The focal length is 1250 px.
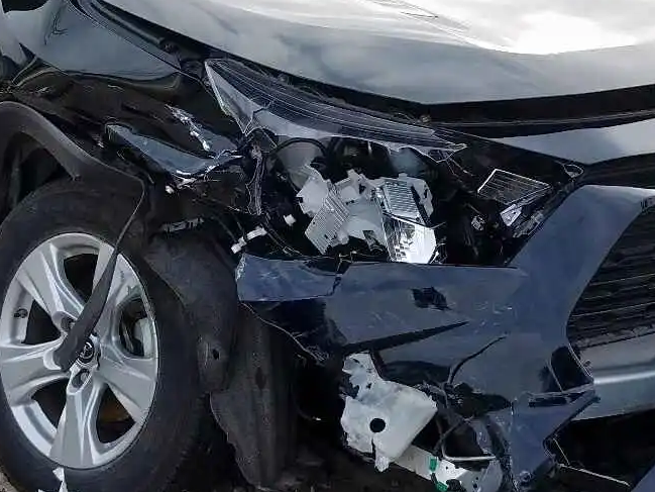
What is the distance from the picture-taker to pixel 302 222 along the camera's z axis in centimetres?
232

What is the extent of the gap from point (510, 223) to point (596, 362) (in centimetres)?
29

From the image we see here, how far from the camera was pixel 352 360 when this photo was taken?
2231 mm

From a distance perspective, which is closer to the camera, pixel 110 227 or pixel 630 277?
pixel 630 277

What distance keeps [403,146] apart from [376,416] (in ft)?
1.59

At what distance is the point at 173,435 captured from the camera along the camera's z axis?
264cm

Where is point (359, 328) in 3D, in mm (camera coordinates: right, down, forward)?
(56, 143, 2163)

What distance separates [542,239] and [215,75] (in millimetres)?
717

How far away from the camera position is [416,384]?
2121mm

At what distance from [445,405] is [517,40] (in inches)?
30.3

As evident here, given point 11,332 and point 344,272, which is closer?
point 344,272

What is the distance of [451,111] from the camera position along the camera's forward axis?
2.26 meters

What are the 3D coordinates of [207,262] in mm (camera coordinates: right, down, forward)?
(-239, 32, 2498)

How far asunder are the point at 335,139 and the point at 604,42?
2.03 ft

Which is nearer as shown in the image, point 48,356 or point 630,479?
point 630,479

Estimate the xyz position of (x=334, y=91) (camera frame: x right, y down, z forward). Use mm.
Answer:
(13, -285, 2304)

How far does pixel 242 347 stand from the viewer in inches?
96.2

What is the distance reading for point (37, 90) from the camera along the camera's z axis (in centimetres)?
284

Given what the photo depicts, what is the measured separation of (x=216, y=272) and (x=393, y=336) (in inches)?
19.1

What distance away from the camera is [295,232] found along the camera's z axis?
91.3 inches

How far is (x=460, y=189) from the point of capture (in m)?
2.24
